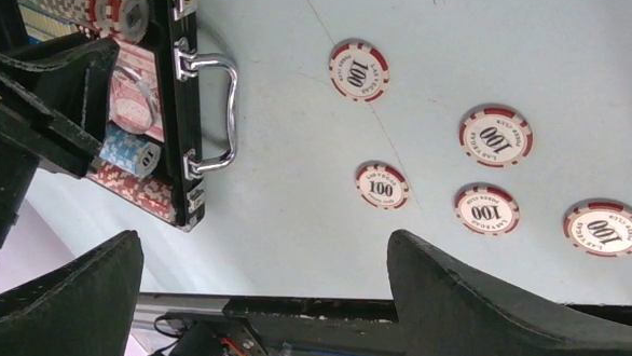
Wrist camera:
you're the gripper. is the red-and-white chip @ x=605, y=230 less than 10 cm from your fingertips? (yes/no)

no

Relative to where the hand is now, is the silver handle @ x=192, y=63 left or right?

left

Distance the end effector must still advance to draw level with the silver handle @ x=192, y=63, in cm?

about 19.5 cm

